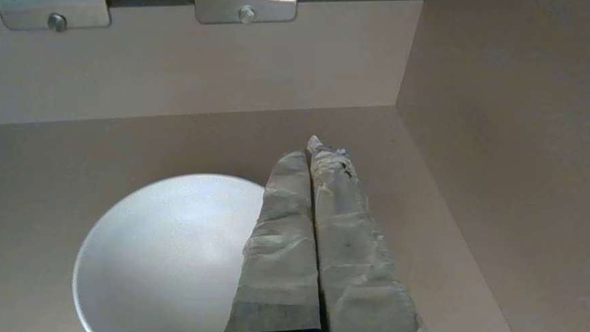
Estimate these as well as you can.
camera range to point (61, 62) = 0.350 meters
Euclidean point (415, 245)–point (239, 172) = 0.143 meters
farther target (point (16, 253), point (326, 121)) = Point (326, 121)
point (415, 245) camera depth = 0.299 meters
